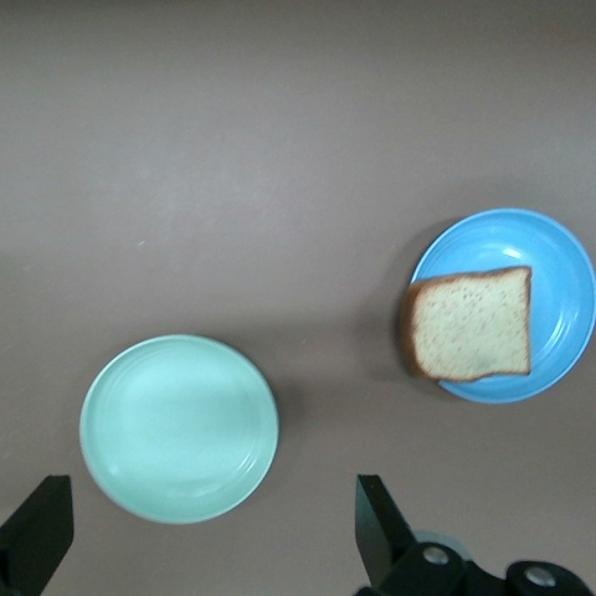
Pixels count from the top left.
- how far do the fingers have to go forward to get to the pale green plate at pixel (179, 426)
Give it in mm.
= 336
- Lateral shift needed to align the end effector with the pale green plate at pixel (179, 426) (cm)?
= 6.1 left
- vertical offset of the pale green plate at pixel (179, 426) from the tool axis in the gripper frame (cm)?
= 9.8 down
